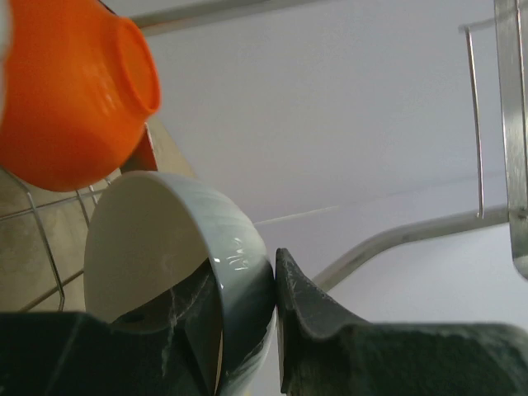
(1) Which vertical line of a 3x3 composition grid lies farther from the orange bowl at (83, 95): right or left?
Solution: right
(2) If you stood in front of the camera looking at it, would the orange bowl at (83, 95) be on your left?
Solution: no
